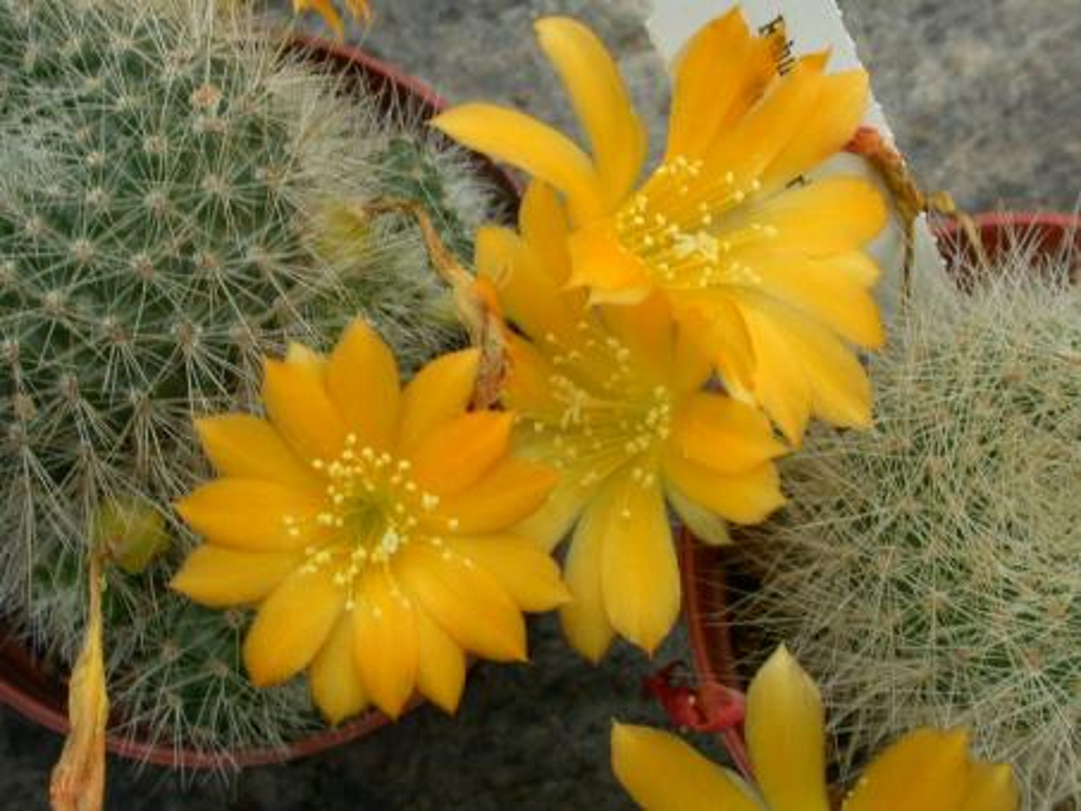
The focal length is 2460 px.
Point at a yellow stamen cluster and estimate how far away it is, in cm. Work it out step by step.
Pixel: (366, 514)
Edge pixels: (313, 573), (404, 459)
Span in pixels = sqrt((404 - 313)^2 + (573 - 459)^2) = 146 px
True span ≈ 1.4 cm
Distance = focal length * true span / span in pixels = 2460 * 1.4 / 146 = 23.6 cm
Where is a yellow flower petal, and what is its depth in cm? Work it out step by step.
Pixel: (597, 101)
Edge pixels: (559, 17), (631, 184)
Span in pixels = sqrt((631 - 559)^2 + (184 - 17)^2) = 182 px
True span ≈ 1.7 cm
Distance = focal length * true span / span in pixels = 2460 * 1.7 / 182 = 23.0 cm
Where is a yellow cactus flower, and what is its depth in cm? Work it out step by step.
Pixel: (616, 432)
Edge pixels: (530, 189), (678, 609)
Span in pixels = sqrt((678 - 530)^2 + (609 - 189)^2) = 445 px
True span ≈ 4.3 cm
Distance = focal length * true span / span in pixels = 2460 * 4.3 / 445 = 23.8 cm
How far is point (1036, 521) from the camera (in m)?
0.235
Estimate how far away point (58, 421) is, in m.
0.233
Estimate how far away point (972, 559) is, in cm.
23.4
